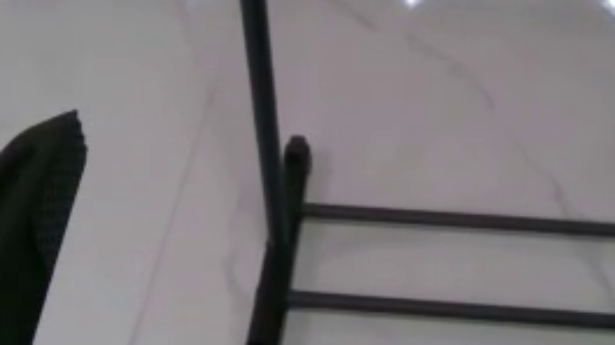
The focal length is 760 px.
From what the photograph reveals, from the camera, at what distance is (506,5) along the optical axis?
4.459 ft

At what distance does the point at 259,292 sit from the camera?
86.9 centimetres

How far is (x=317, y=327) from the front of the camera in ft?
2.905

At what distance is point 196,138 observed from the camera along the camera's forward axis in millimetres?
1127

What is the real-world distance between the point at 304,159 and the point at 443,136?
0.733ft

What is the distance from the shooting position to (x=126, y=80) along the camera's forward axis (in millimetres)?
1231

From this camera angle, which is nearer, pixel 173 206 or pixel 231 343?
pixel 231 343

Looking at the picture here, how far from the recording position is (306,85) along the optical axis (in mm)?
1211

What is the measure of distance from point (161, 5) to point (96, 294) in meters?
0.649

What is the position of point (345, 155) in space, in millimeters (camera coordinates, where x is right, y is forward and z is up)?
(58, 1095, 26)

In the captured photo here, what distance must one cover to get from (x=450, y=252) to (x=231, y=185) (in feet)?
1.039

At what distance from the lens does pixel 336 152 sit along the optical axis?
3.607ft

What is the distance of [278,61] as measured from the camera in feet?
4.097

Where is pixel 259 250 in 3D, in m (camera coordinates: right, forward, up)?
(-0.059, 0.970, -0.100)

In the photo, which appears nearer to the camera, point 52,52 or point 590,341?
point 590,341

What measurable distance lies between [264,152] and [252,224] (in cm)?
25.4

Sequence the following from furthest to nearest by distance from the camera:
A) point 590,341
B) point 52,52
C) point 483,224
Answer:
1. point 52,52
2. point 483,224
3. point 590,341

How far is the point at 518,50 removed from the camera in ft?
4.143

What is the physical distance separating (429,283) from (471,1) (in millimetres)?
653

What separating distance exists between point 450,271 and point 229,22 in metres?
0.633

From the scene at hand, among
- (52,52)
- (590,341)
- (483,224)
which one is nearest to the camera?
(590,341)

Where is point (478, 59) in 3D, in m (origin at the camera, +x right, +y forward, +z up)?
(0.289, 1.250, 0.190)
